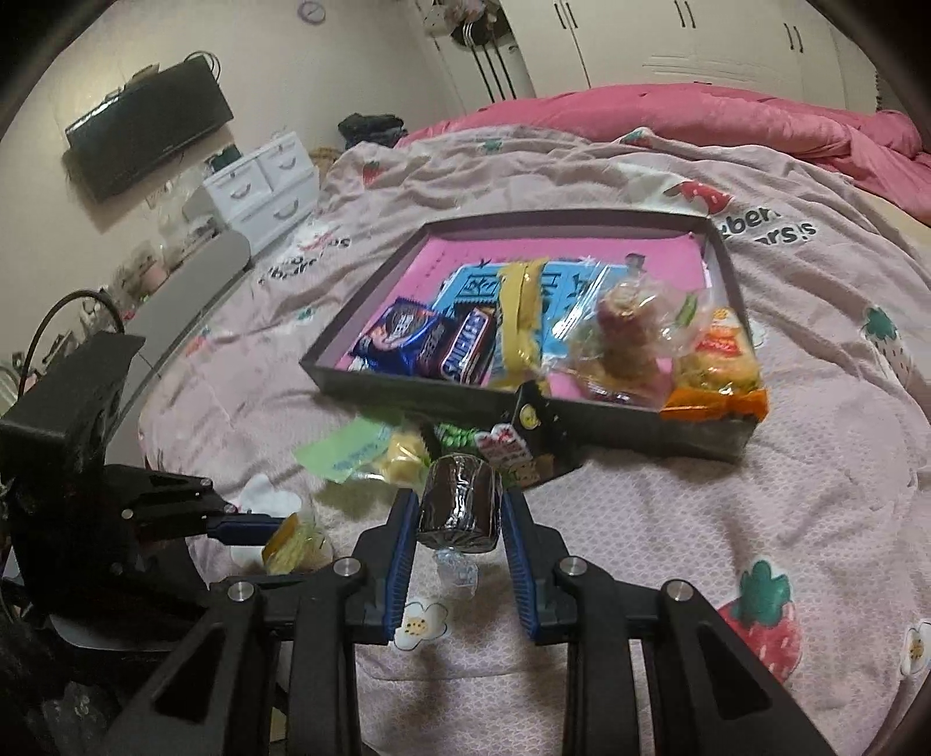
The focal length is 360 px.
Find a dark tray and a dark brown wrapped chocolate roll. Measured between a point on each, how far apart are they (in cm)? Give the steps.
Dark tray: at (408, 393), depth ≈ 21.5 cm
Dark brown wrapped chocolate roll: at (460, 503), depth ≈ 10.7 cm
Gap across the image ≈ 5.0 cm
Depth gap = 21.5 − 10.7 = 10.8 cm
Distance = √(gap across the image² + depth gap²) = √(5.0² + 10.8²) = 11.9 cm
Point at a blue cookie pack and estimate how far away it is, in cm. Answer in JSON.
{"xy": [402, 338], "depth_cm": 24.1}
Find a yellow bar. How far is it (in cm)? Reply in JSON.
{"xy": [521, 314], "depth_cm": 21.4}
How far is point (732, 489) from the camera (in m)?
0.129
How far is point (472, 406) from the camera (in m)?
0.195
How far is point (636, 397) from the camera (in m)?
0.163
